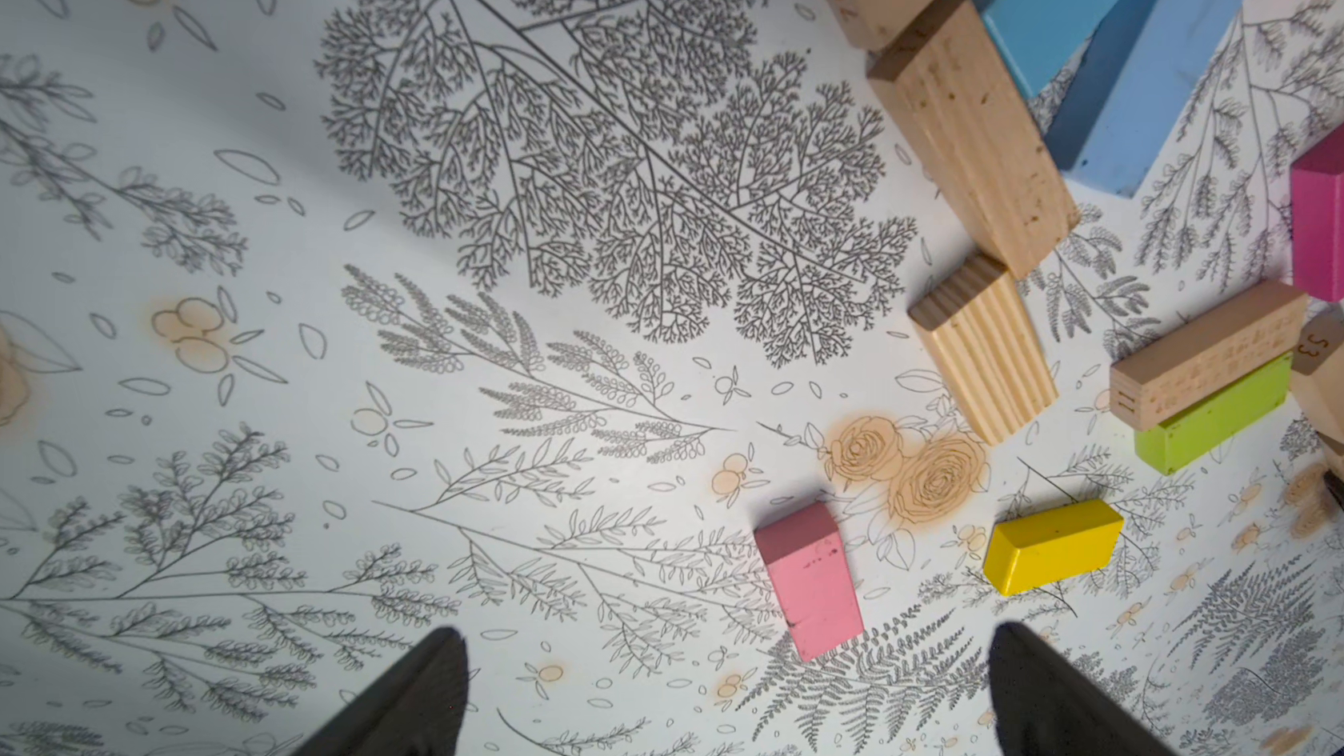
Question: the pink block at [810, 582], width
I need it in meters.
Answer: 0.028 m

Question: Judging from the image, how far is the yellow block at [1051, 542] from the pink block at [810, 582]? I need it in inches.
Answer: 4.5 in

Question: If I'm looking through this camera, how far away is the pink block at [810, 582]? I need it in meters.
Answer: 0.196 m

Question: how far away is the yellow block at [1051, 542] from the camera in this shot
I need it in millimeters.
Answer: 229 mm

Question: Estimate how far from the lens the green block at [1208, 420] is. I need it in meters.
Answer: 0.221 m

